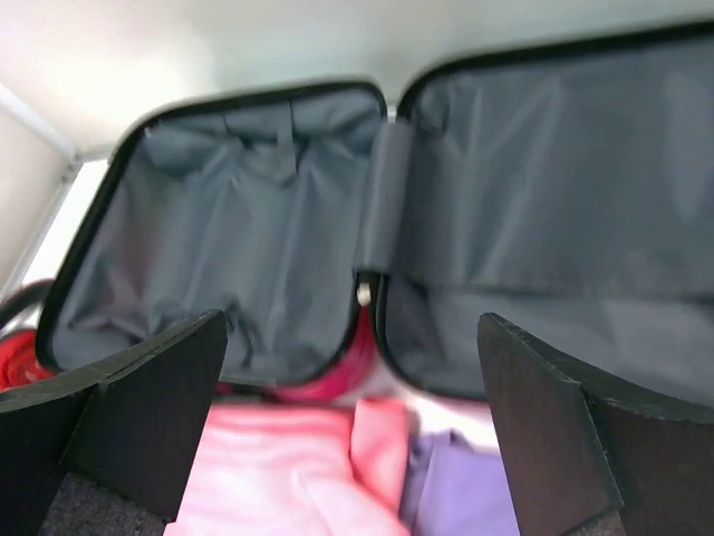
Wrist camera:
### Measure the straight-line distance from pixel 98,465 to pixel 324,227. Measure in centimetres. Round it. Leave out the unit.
52

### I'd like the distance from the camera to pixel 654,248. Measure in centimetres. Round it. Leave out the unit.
43

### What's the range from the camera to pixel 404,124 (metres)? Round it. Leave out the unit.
0.51

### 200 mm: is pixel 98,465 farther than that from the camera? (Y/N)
N.

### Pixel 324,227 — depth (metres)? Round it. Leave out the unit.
0.59

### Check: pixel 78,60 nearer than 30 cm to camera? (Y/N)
N.

